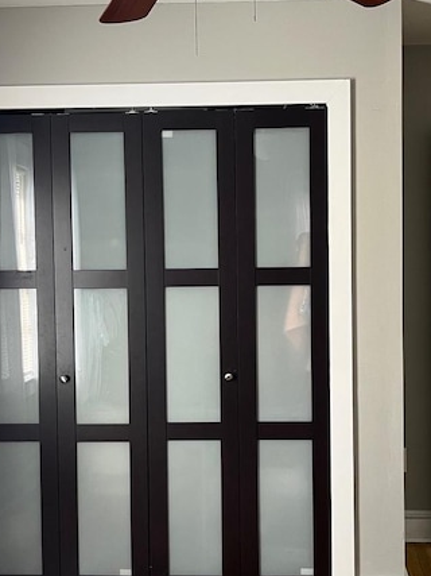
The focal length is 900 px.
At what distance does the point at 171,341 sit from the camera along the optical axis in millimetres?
3902

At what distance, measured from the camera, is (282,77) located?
379cm

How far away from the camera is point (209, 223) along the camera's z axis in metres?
3.86

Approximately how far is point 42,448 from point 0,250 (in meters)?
0.88

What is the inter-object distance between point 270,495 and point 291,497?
9 centimetres

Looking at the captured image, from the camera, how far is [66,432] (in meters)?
3.95

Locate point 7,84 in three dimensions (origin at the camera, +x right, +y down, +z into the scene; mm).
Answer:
(-884, -866, 3917)

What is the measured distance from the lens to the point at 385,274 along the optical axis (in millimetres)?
3757

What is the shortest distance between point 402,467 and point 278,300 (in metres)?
0.88

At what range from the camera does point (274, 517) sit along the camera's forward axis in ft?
12.7

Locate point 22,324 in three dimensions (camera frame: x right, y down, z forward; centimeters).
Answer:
(-84, 16, 397)

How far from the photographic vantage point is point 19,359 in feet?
13.0

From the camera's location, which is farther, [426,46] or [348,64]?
[426,46]

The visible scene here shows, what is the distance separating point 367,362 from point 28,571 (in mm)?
1747

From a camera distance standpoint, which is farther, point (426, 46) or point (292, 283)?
point (426, 46)

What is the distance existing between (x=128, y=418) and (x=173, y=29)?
5.47 feet

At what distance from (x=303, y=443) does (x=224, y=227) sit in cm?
98

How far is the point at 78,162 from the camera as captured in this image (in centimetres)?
392

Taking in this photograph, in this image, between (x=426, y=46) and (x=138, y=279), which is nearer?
(x=138, y=279)

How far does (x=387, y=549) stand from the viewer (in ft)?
12.4

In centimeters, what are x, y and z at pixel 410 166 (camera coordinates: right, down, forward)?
(101, -63, 464)
